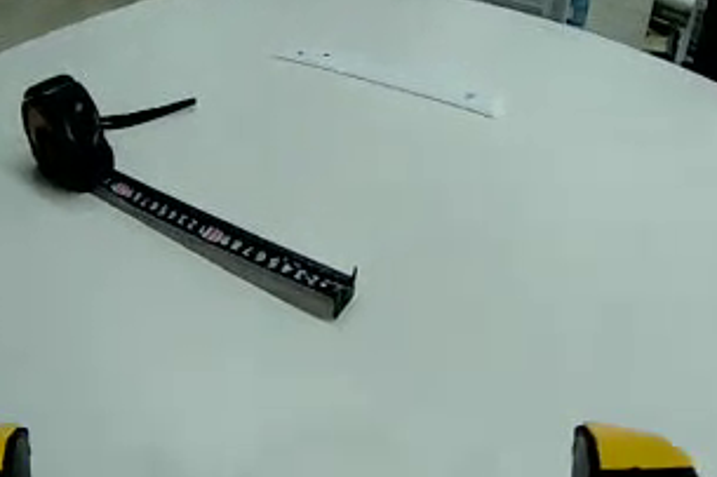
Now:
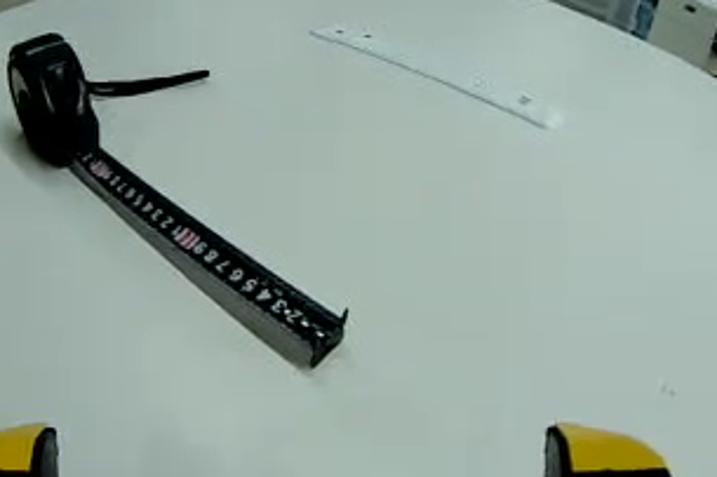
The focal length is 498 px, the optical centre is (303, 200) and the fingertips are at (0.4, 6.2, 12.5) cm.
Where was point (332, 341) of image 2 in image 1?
[348, 295]
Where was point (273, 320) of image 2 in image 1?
[298, 286]
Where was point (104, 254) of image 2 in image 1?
[137, 263]
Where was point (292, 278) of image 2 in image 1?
[305, 253]
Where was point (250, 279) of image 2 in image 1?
[273, 258]
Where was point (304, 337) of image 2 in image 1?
[325, 294]
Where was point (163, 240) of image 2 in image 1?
[193, 239]
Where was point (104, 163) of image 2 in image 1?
[124, 183]
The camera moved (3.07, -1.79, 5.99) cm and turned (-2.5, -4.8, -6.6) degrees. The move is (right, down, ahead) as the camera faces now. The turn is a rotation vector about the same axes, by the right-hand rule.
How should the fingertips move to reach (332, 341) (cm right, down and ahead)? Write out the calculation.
Match in image 1: (348, 295)
Lens distortion: small
Corrected for the turn = (348, 295) rotated by (2.5, 4.8, 6.6) degrees = (380, 280)
Parallax in y = 280 − 341 = -61 px
Pixels from centre = 280 − 200 = 80 px
Depth = (focal length × move down − pixels from centre × move ahead) ÷ parallax = (498 × (-1.79) − 80 × 5.99) ÷ (-61) = (-891.42 − 479.2) ÷ (-61) = -1370.62 ÷ (-61) = 22.5 cm
Right of the camera ≈ 1.3 cm
Down from the camera ≈ 6.6 cm
From the fingertips = (right, down, depth) − fingertips = (1.3, 6.6, 22.5) − (0.4, 6.2, 12.5) = (0.9, 0.4, 10.0) cm
Is that point where the fingertips would close? no
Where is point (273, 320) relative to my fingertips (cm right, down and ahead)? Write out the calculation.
Match in image 1: (298, 286)
Lens distortion: small
Corrected for the turn = (298, 286) rotated by (2.5, 4.8, 6.6) degrees = (331, 265)
Parallax in x = 331 − 273 = 58 px
Pixels from centre = 331 − 303 = 28 px
Depth = (focal length × move right − pixels from centre × move ahead) ÷ parallax = (498 × 3.07 − 28 × 5.99) ÷ 58 = (1528.86 − 167.72) ÷ 58 = 1361.14 ÷ 58 = 23.5 cm
Right of the camera ≈ -1.4 cm
Down from the camera ≈ 5.8 cm
From the fingertips = (right, down, depth) − fingertips = (-1.4, 5.8, 23.5) − (0.4, 6.2, 12.5) = (-1.8, -0.4, 11.0) cm
Is that point where the fingertips would close? no
